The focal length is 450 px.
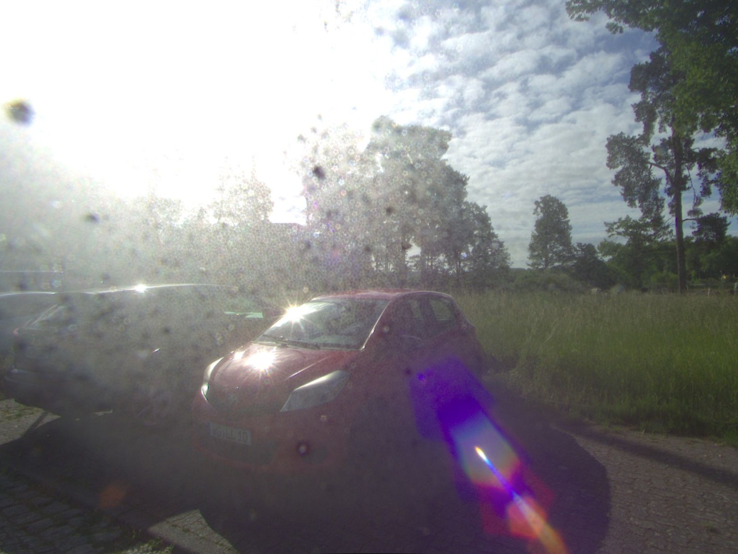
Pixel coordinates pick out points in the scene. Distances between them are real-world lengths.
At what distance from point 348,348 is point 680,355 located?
4817 millimetres

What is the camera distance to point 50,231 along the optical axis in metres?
41.2

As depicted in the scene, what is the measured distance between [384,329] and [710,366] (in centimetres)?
437

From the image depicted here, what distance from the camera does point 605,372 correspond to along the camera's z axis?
5978 millimetres

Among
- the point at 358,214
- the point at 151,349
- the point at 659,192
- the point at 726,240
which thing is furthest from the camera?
the point at 358,214

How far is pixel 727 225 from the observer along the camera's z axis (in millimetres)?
34678

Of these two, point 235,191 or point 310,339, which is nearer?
point 310,339

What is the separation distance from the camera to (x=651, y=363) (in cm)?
585

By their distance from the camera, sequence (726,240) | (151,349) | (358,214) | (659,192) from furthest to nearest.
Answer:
(358,214) > (659,192) > (726,240) > (151,349)

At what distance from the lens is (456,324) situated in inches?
214

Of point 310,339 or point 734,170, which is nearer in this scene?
point 310,339

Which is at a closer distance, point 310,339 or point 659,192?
point 310,339

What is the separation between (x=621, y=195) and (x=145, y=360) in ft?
150

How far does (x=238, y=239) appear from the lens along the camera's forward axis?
71.8m

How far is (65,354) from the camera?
4476 mm

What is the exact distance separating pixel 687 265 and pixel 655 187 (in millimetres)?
7403

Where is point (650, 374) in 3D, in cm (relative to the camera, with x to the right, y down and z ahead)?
(358, 120, 573)

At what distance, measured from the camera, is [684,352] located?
5789 millimetres

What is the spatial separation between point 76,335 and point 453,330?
4019mm

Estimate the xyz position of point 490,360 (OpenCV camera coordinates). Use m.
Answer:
(2.01, 1.33, 7.46)

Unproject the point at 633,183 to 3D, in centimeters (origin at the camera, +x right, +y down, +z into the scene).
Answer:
(2403, -821, 4134)

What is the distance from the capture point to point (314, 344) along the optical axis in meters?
4.05

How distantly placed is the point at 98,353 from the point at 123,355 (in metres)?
0.23
